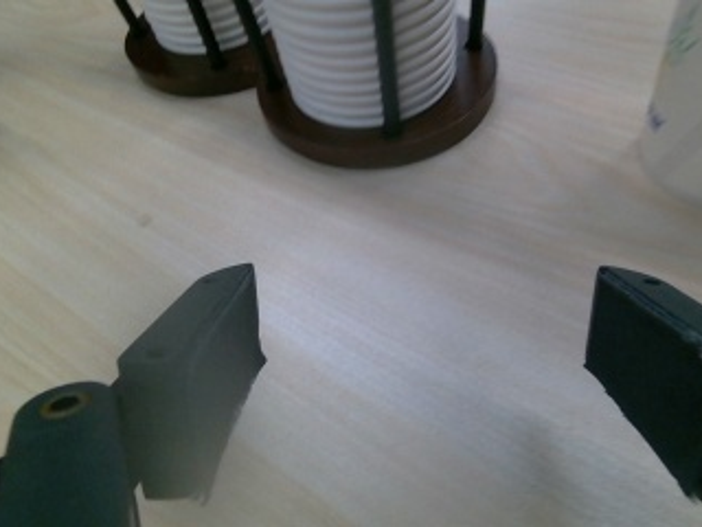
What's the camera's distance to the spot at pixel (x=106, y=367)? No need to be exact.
Approximately 16 cm.
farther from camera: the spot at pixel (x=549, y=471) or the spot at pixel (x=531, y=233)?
The spot at pixel (x=531, y=233) is further away.
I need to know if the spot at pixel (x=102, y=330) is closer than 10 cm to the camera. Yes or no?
no
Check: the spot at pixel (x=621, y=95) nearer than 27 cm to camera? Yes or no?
yes
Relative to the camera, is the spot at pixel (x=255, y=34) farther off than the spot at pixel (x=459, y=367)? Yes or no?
yes
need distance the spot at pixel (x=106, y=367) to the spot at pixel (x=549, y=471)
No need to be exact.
They're about 14 cm apart.
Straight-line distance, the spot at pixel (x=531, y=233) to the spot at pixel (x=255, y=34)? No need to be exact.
Straight line: 13 cm.
